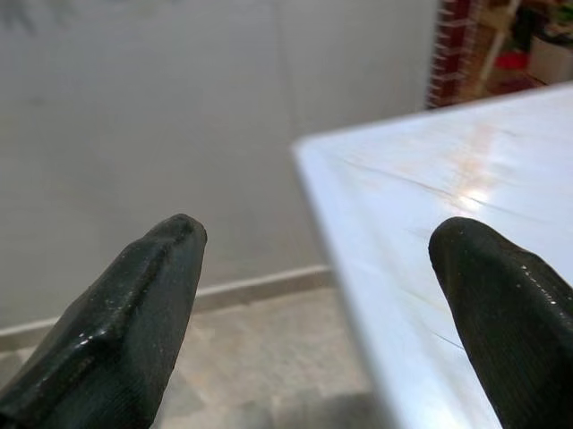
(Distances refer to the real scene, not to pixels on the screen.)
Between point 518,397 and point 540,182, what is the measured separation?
0.272 metres

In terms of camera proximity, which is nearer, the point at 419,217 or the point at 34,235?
the point at 419,217

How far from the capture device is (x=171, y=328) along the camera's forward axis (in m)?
0.076

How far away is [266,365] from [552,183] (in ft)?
2.784

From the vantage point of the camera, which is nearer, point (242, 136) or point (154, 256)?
point (154, 256)

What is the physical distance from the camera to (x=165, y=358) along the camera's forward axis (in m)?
0.073

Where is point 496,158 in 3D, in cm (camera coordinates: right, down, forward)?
(18.2, -4.4, 31.3)

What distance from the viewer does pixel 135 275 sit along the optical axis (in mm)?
68

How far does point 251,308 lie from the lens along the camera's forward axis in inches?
43.21

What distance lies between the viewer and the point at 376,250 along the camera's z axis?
9.75 inches

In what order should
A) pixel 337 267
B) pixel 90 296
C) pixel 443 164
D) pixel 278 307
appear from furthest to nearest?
pixel 278 307
pixel 443 164
pixel 337 267
pixel 90 296

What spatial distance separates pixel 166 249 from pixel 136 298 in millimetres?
13

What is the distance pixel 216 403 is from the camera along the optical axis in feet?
2.984

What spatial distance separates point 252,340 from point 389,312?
34.53 inches

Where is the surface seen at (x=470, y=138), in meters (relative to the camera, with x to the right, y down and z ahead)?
(0.173, -0.066, 0.339)

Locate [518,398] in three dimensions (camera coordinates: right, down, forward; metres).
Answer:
(0.044, 0.035, 0.068)

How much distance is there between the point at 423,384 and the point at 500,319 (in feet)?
0.407

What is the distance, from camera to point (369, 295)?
220 mm

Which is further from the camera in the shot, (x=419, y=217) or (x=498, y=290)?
(x=419, y=217)

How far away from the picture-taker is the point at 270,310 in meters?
1.084

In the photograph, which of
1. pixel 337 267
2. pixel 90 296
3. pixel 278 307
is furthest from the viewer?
pixel 278 307

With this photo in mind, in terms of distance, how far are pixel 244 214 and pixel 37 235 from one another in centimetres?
49.2

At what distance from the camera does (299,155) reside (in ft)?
1.150
